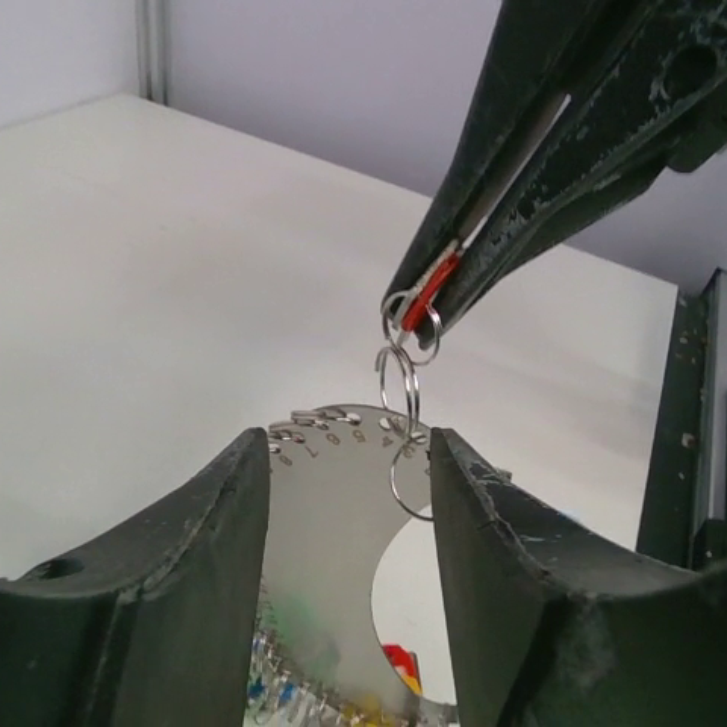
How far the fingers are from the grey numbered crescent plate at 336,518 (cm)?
About 3.7 cm

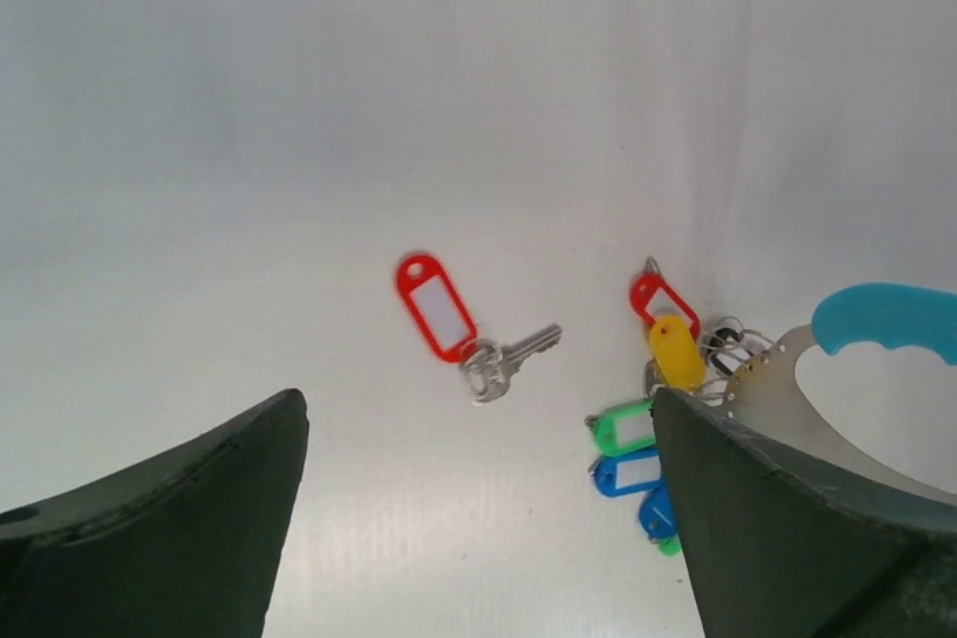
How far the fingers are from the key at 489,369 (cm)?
About 11.1 cm

